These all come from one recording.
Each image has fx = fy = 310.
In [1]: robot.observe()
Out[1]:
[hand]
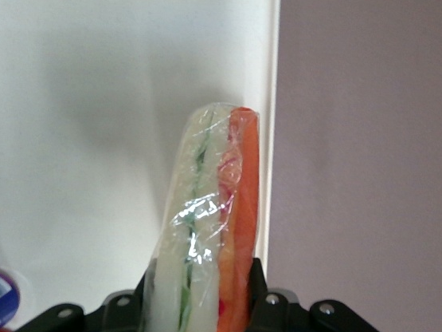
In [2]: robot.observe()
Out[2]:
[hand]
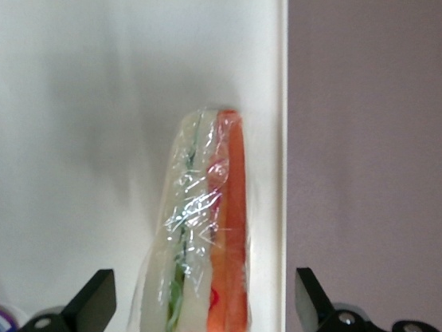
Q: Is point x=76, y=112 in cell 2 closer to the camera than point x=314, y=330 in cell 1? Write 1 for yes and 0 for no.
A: 0
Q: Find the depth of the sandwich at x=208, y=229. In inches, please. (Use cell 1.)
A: 6 inches.
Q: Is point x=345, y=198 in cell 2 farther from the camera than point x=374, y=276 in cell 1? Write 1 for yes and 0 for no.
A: 0
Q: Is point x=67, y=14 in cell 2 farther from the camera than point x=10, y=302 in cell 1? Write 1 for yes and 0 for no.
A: 0
